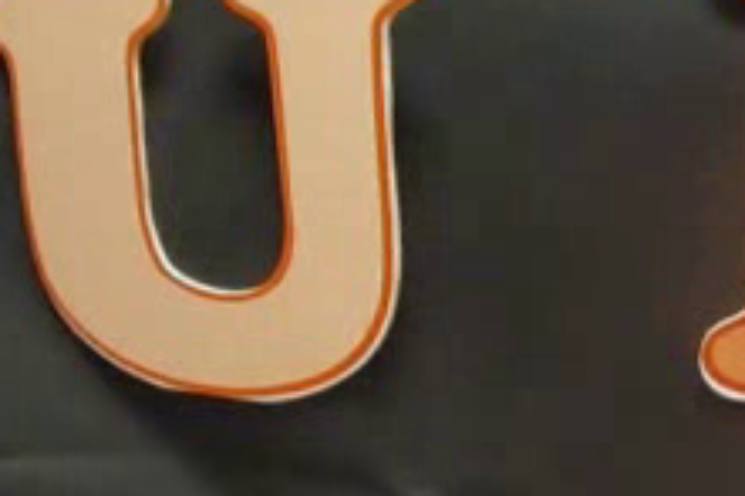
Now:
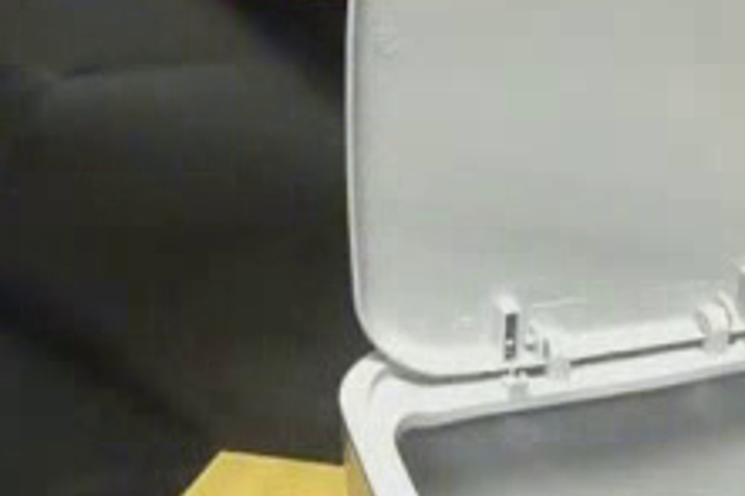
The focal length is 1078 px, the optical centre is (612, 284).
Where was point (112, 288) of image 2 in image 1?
out of view
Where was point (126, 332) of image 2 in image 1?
out of view
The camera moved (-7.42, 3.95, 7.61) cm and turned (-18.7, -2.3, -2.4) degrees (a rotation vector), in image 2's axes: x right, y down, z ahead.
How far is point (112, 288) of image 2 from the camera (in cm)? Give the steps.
In image 1: out of view, so can't triangulate
Depth by eye ≈ 68.0 cm
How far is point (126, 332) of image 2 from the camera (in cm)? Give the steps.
In image 1: out of view, so can't triangulate
Depth by eye ≈ 70.2 cm
